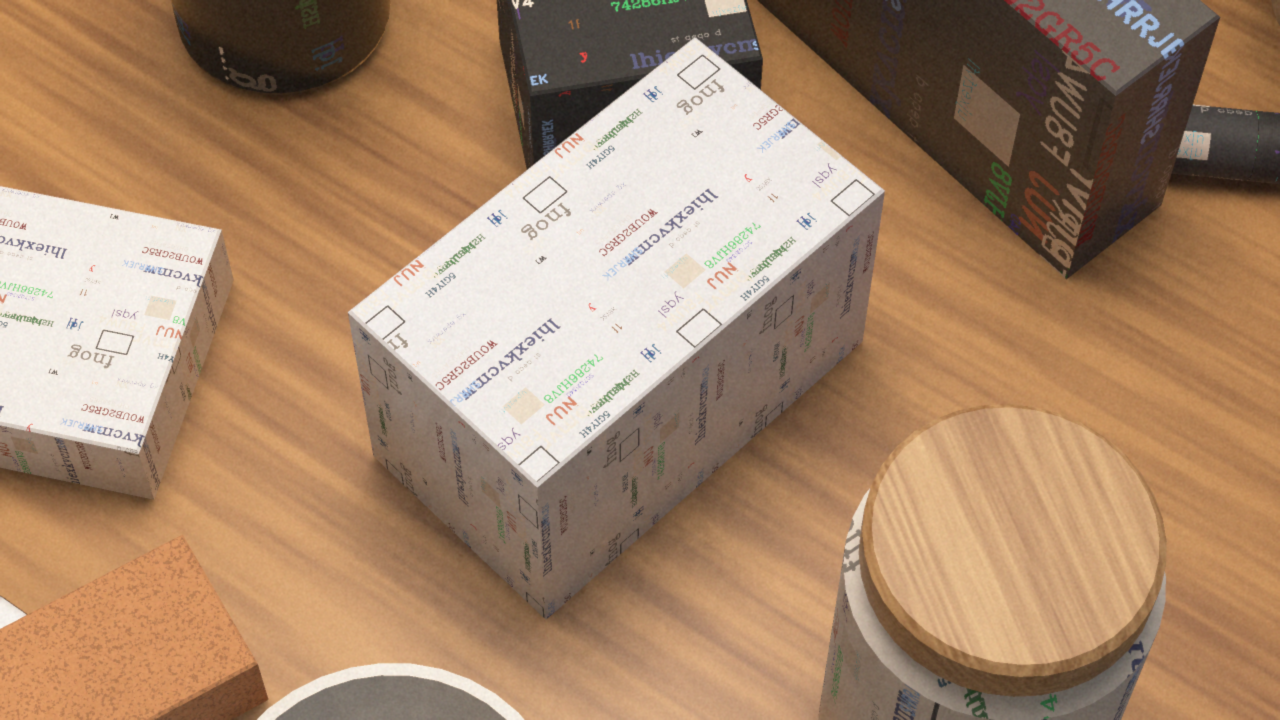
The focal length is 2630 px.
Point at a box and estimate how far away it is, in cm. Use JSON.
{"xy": [617, 323], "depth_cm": 66.9}
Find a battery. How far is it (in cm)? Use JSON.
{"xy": [1230, 145], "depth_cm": 77.1}
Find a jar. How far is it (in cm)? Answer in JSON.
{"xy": [997, 576], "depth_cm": 58.3}
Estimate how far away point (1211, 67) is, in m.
0.808
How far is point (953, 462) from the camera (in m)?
0.597
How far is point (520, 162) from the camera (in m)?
0.790
